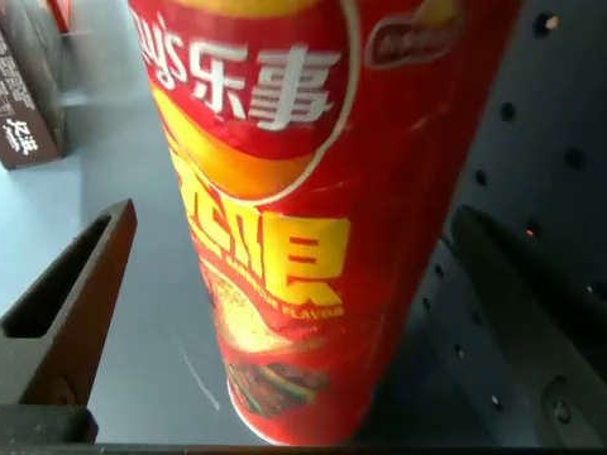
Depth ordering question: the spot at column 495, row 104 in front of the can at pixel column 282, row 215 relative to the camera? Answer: No
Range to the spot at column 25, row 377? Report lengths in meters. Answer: Approximately 0.065m
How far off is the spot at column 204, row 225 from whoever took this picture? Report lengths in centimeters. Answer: Approximately 9.0cm
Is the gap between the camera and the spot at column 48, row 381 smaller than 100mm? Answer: Yes
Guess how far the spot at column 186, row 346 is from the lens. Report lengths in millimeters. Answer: Approximately 215mm
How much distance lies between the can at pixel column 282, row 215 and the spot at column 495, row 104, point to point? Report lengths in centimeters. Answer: Approximately 9.7cm
